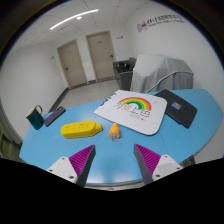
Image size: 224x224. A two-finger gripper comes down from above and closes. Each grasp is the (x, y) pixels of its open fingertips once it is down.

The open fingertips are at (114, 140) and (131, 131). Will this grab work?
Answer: No

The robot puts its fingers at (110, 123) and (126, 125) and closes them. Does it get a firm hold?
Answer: No

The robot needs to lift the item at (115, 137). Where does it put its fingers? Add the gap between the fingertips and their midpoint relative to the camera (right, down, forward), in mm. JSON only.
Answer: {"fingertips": [[106, 132], [124, 130]], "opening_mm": 60, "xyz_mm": [11, 68, 295]}

